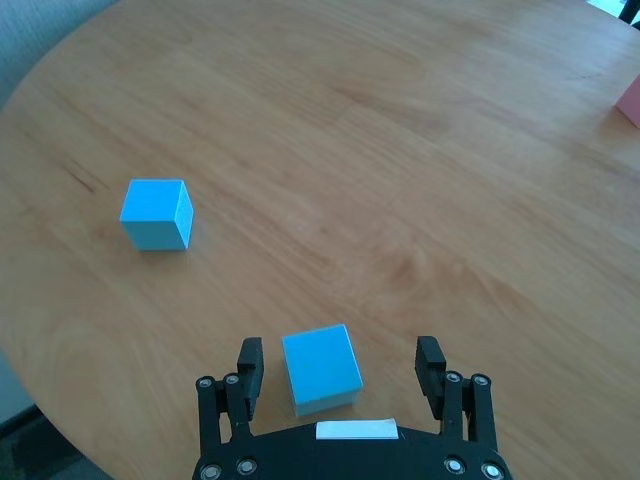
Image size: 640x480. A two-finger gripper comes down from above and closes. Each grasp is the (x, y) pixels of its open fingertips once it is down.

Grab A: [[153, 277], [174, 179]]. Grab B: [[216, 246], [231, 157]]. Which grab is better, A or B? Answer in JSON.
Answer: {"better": "A", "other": "misses"}

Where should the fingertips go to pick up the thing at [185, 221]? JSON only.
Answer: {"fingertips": [[96, 241], [222, 194]]}

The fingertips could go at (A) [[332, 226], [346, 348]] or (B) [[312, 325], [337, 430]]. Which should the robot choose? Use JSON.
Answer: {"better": "B", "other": "finger_hits_object"}

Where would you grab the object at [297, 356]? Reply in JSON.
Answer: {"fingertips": [[266, 388], [371, 363]]}

